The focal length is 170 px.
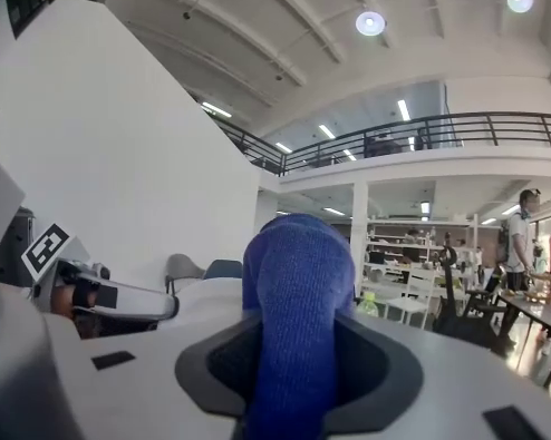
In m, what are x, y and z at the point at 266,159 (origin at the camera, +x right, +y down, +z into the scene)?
(-0.302, -1.785, 4.883)

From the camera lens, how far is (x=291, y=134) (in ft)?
22.209

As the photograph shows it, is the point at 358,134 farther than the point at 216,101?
No

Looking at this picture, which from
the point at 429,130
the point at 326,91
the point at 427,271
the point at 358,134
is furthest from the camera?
the point at 326,91

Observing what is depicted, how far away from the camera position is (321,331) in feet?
0.245

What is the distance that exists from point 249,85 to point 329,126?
328.1 centimetres

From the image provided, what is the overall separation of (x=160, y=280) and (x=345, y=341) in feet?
6.924

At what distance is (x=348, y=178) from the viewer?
10.566 feet

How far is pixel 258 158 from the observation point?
15.331 feet

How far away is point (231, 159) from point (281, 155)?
311.0cm

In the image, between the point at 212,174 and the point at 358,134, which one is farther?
the point at 358,134

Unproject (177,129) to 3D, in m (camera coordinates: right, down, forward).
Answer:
(-1.151, -1.041, 1.735)

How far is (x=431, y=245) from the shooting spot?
6.473 feet

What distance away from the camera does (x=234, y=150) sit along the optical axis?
2.284 metres

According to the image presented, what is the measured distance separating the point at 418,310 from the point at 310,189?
3.310 m

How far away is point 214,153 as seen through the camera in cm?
207.9

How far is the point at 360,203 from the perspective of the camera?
296.4 centimetres

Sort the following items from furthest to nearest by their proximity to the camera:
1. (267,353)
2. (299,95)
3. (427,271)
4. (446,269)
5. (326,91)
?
(299,95)
(326,91)
(427,271)
(446,269)
(267,353)

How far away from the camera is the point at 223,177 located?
218.2 centimetres

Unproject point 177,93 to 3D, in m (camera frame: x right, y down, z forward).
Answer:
(-1.227, -1.535, 1.676)

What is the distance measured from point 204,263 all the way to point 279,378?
216.9 centimetres

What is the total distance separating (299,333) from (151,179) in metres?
2.058

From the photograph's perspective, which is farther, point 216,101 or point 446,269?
point 216,101
